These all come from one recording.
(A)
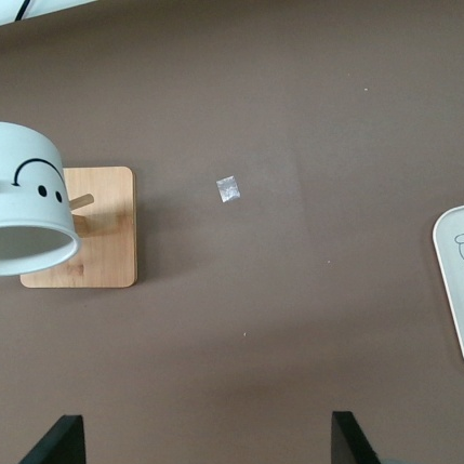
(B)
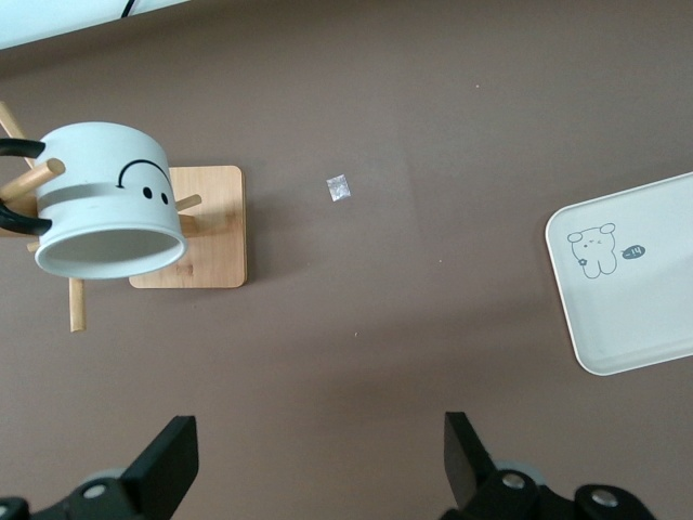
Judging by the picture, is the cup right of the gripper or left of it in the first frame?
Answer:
left
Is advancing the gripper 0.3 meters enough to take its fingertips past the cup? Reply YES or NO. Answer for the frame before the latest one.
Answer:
YES
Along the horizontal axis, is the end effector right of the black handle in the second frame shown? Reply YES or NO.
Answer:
YES
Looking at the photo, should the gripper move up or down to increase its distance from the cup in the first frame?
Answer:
down
